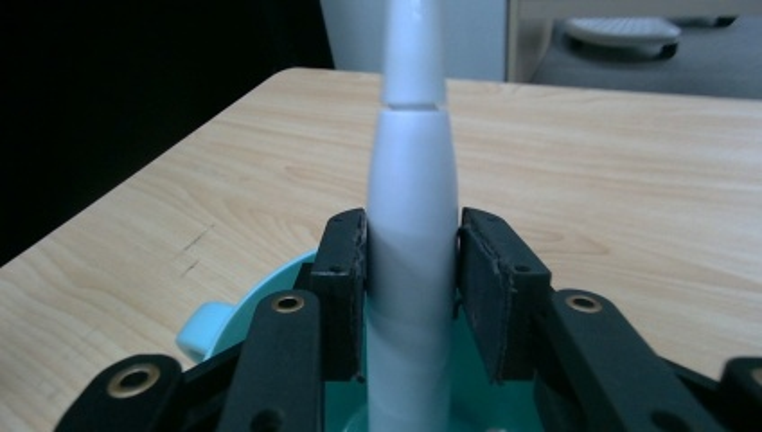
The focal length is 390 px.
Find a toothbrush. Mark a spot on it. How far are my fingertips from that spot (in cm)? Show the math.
Where the fingertips would meet: pixel (411, 238), depth ~ 11.2 cm
Toothbrush: pixel (414, 177), depth ~ 8.8 cm
Ahead = object depth - fingertip depth = 8.8 - 11.2 = -2.4 cm
Right of the fingertips ~ -0.1 cm
Down from the fingertips ~ -1.5 cm
Distance = sqrt(ahead**2 + right**2 + down**2) = sqrt((-2.4)**2 + (-0.1)**2 + (-1.5)**2) = 2.8 cm
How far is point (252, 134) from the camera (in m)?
0.403
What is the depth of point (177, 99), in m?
1.033
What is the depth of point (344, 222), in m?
0.097
